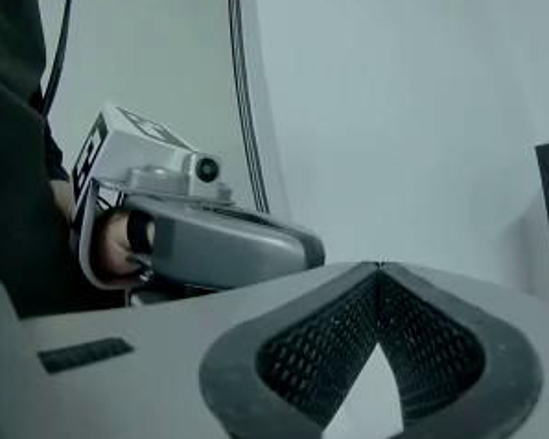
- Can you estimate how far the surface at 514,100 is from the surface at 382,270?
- approx 1247mm
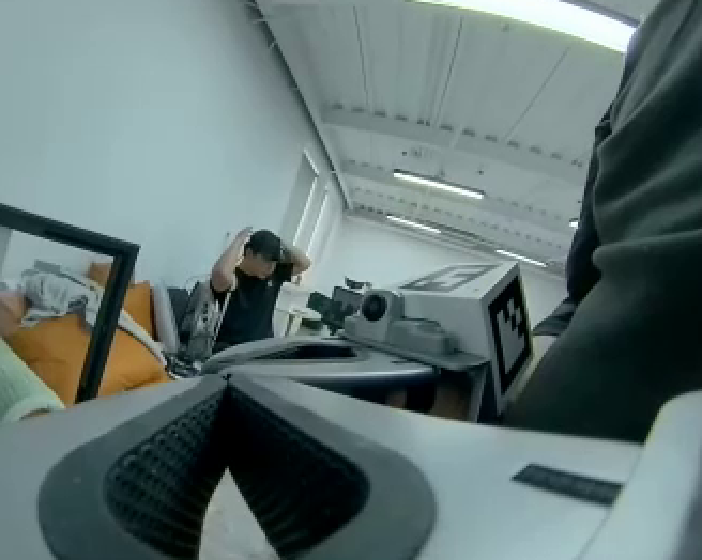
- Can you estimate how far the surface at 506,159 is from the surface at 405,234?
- approx 2325mm
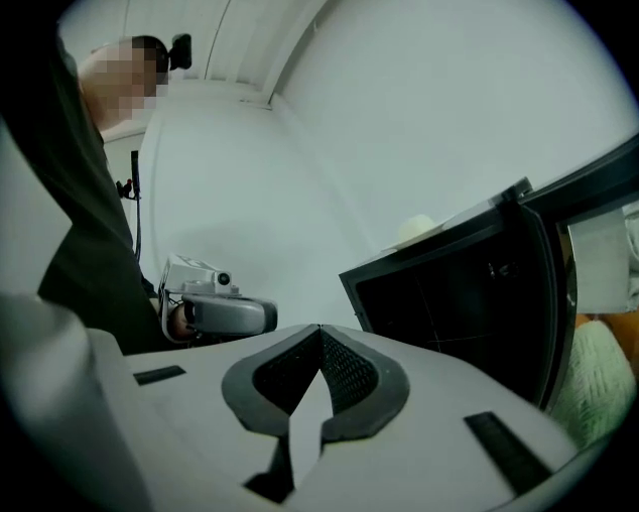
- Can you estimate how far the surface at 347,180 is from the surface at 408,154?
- approx 377mm
